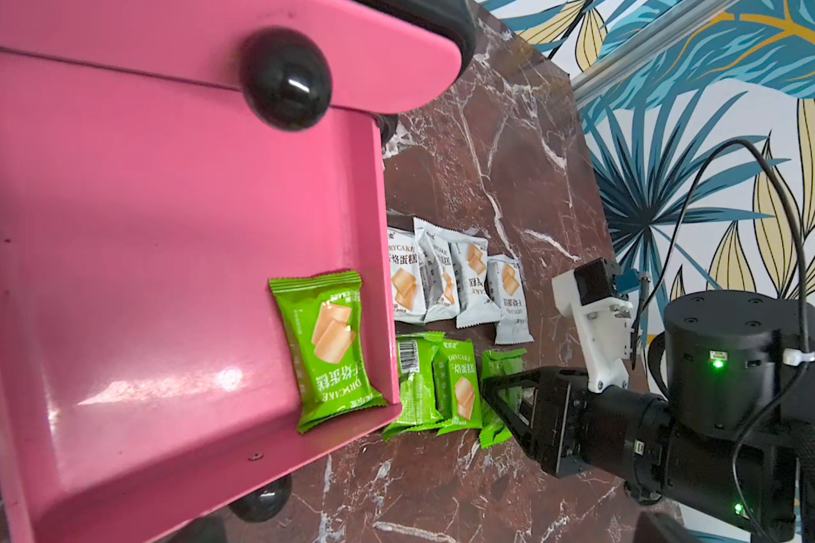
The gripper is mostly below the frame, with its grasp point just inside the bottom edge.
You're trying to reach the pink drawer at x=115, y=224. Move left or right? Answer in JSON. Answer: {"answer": "left"}
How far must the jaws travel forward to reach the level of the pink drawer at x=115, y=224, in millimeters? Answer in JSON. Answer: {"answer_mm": 110}
